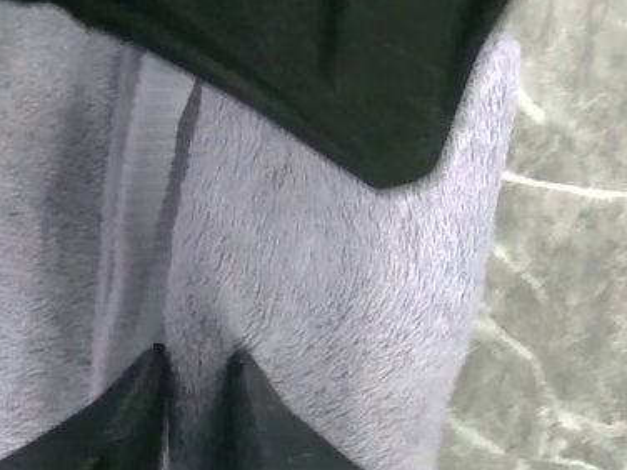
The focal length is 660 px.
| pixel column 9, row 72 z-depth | 136 mm. |
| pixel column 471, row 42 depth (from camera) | 103 mm. |
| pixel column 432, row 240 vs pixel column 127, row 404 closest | Pixel column 127, row 404. |
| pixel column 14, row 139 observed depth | 138 mm. |
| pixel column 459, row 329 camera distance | 161 mm. |
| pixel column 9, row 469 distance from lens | 76 mm. |
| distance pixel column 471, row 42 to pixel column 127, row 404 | 80 mm. |
